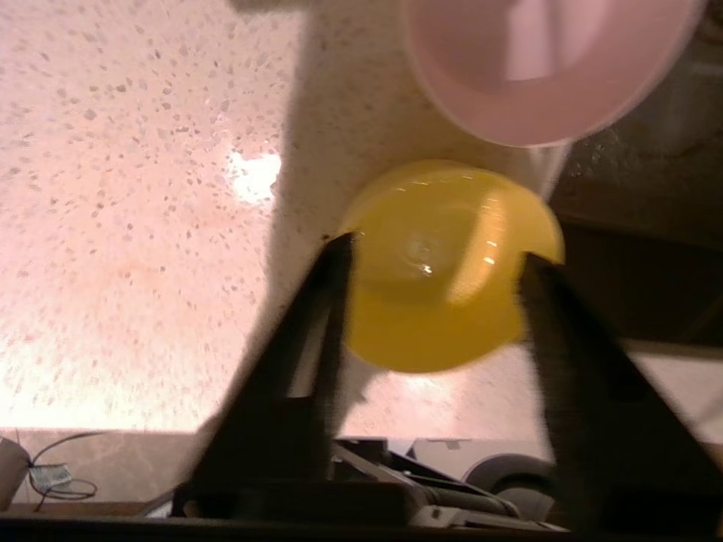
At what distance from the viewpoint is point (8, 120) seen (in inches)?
8.68

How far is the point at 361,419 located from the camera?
36.5 cm

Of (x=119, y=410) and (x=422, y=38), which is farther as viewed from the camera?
(x=119, y=410)

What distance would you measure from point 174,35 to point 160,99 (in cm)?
2.8

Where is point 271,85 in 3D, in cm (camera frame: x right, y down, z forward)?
(-4.0, -8.4, 22.7)

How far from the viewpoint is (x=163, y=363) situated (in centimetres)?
31.5

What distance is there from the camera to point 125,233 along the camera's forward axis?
0.260 m

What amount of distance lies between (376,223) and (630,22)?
15.1 cm

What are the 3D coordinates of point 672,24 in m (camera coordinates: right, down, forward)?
(0.131, -0.104, 0.200)

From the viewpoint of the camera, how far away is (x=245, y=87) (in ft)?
0.741

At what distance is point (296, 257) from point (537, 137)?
0.140 meters

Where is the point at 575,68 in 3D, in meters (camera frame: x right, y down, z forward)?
(0.103, -0.098, 0.231)

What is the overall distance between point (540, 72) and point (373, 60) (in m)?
0.082

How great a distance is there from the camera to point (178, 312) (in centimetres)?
29.6

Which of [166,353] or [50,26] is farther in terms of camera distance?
[166,353]

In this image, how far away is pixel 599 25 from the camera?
8.81 inches

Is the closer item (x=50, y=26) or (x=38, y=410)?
(x=50, y=26)

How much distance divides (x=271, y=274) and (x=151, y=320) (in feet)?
0.258

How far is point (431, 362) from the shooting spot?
26.9cm

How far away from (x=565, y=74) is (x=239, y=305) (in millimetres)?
215

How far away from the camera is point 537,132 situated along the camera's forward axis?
0.219 m
